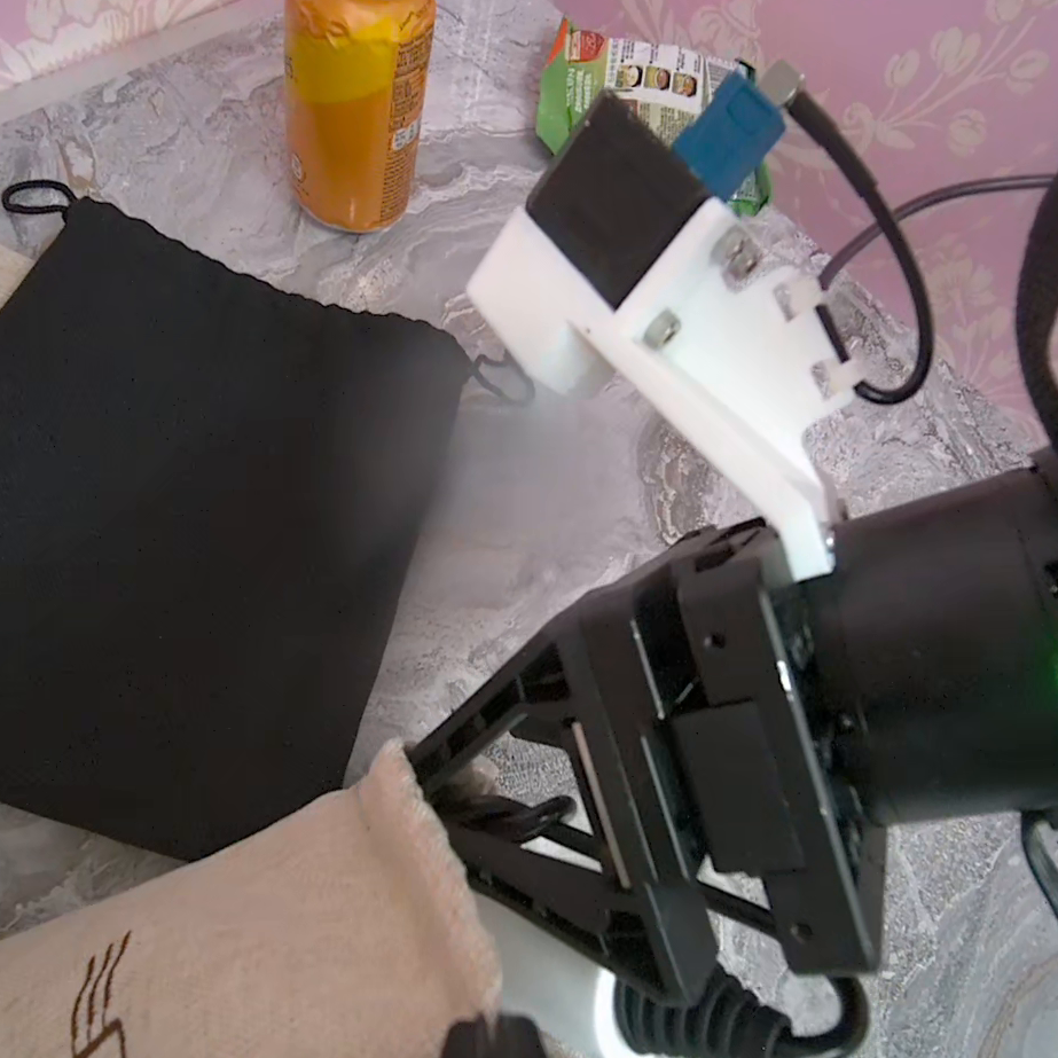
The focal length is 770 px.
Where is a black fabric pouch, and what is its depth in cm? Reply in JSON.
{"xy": [86, 626], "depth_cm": 29.3}
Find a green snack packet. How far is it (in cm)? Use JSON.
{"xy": [659, 77], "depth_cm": 48.1}
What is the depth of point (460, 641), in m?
0.34
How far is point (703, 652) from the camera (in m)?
0.12
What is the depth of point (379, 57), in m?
0.33
